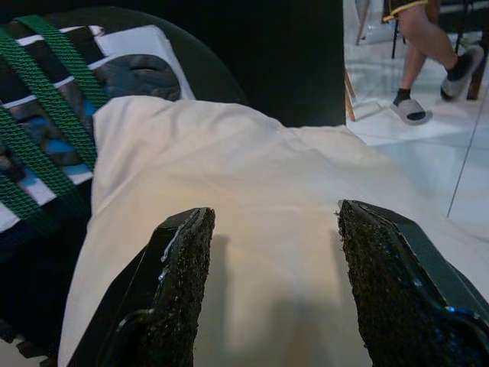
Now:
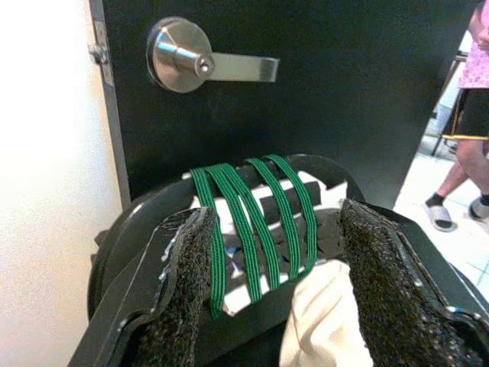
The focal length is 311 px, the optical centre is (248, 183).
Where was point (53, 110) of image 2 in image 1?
out of view
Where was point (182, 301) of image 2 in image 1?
on the gripper
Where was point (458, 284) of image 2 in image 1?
on the gripper
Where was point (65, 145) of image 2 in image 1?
out of view
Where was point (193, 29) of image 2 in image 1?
out of view
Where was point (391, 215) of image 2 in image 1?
on the gripper
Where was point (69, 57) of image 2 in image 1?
out of view
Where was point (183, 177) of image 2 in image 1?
out of view
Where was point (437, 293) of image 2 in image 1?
on the gripper
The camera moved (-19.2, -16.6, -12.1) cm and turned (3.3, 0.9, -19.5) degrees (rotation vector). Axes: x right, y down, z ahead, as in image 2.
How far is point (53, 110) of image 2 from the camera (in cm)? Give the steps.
Same point in image 1: out of view, so can't triangulate
Estimated depth ≈ 37.2 cm
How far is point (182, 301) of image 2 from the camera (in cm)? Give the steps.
Same point in image 1: it moves with the camera, so can't triangulate
Estimated depth ≈ 7.2 cm
